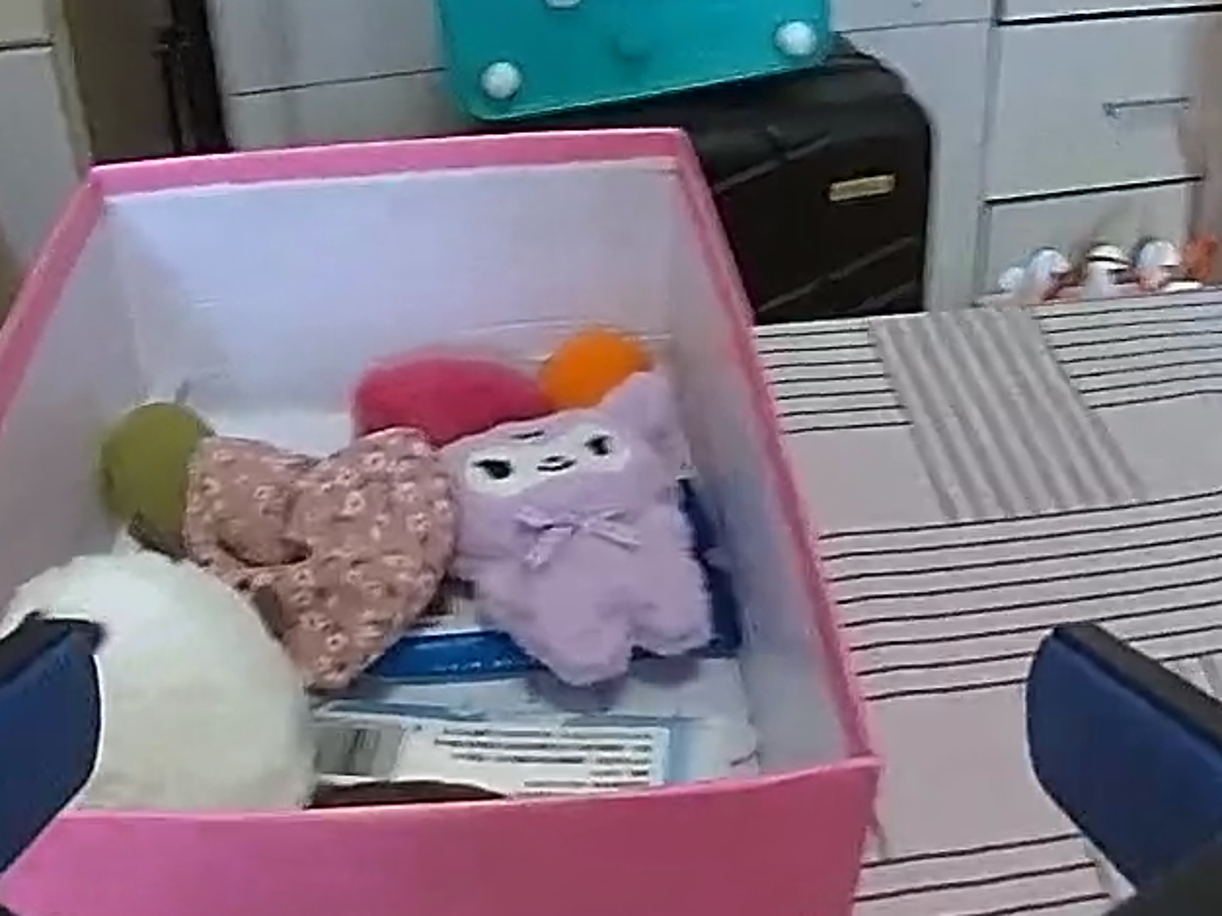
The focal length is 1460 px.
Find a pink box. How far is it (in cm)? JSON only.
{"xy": [252, 279], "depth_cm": 50.7}
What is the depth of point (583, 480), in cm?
41.7
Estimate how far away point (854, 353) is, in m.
0.566
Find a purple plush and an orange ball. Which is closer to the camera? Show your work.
Purple plush: at (577, 560), depth ≈ 39.2 cm
Orange ball: at (589, 367), depth ≈ 50.1 cm
Comparison: 39.2 < 50.1
Closer to the camera: purple plush
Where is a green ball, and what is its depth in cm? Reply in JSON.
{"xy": [145, 462], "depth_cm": 46.3}
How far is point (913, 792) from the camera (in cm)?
37.2
